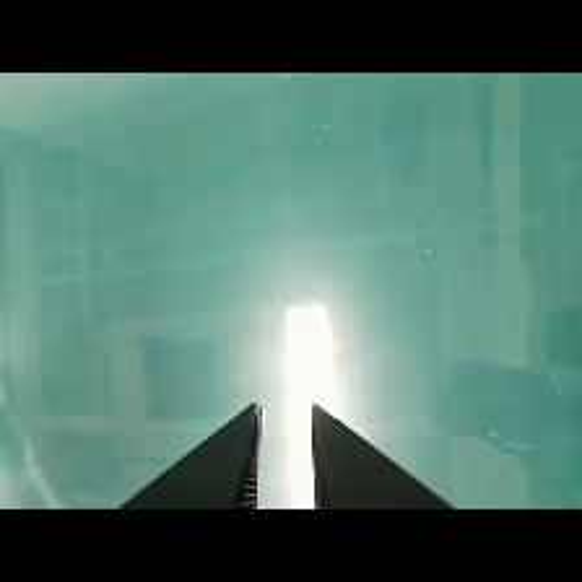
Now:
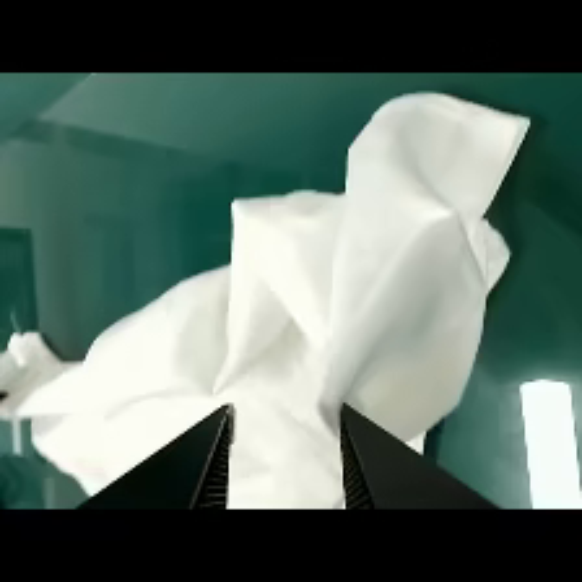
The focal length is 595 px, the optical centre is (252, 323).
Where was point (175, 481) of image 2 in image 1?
on the gripper
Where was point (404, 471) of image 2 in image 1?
on the gripper
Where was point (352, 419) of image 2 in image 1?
on the gripper
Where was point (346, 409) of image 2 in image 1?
on the gripper
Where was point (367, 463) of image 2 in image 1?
on the gripper
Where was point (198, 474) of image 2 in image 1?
on the gripper
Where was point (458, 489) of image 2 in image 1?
on the gripper
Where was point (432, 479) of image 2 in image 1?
on the gripper
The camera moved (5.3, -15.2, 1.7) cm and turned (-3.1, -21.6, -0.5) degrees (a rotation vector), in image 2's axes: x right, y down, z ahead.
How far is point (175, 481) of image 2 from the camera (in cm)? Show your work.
Same point in image 1: it moves with the camera, so can't triangulate
Depth ≈ 11.9 cm
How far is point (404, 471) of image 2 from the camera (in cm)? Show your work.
Same point in image 1: it moves with the camera, so can't triangulate
Depth ≈ 11.9 cm
